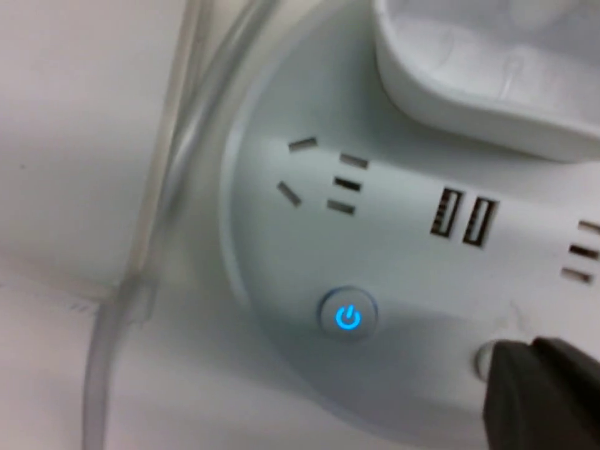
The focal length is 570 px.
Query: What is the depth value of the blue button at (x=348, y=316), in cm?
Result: roughly 16.1 centimetres
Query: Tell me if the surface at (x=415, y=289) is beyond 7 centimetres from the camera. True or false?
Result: true
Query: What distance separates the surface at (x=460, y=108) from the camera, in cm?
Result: roughly 10.9 centimetres
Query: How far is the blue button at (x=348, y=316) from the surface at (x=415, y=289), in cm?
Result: roughly 2.1 centimetres
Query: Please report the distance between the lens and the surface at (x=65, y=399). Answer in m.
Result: roughly 0.201 metres
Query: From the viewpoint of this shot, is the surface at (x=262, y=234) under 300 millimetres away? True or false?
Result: true
